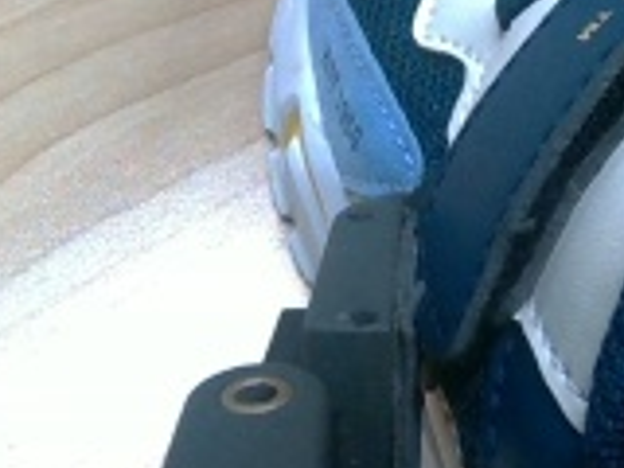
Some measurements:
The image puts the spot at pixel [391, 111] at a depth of 117 millimetres.
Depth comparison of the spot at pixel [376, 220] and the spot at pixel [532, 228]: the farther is the spot at pixel [376, 220].
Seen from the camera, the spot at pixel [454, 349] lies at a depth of 82 millimetres.
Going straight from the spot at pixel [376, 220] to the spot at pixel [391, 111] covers 25 millimetres.
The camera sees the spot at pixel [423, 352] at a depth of 87 millimetres.
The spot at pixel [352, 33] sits 131 millimetres from the camera.
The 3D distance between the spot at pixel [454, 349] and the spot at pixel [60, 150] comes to 110 millimetres.
